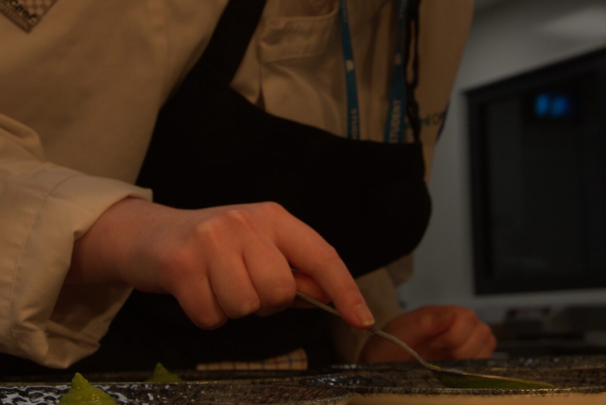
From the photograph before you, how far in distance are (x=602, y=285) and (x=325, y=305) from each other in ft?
15.3

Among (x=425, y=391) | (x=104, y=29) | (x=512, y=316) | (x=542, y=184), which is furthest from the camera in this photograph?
(x=542, y=184)

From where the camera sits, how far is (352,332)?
130 centimetres

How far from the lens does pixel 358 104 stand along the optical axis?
115cm

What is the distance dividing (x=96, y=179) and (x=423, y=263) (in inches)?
223

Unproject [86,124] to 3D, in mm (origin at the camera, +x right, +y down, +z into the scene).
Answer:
(-215, -78, 916)

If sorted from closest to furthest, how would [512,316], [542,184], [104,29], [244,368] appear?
[104,29], [244,368], [512,316], [542,184]

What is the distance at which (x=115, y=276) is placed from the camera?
27.2 inches

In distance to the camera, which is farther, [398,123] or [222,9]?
[398,123]

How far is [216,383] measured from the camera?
0.63 m

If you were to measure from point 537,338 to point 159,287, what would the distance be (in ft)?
12.9

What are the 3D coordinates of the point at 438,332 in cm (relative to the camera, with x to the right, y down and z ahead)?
(16, 16, 113)

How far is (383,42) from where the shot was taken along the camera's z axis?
124cm

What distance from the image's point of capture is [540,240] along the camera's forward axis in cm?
588

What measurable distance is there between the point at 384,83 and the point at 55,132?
506 mm

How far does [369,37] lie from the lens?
4.03ft

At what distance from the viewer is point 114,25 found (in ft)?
2.96

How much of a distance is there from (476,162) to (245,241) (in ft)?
17.9

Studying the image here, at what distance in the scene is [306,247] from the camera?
60cm

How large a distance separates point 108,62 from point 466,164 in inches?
204

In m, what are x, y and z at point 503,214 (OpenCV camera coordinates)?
(1.27, 0.07, 5.89)

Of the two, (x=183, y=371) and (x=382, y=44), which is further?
(x=382, y=44)

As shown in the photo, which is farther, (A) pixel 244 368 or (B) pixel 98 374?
(A) pixel 244 368
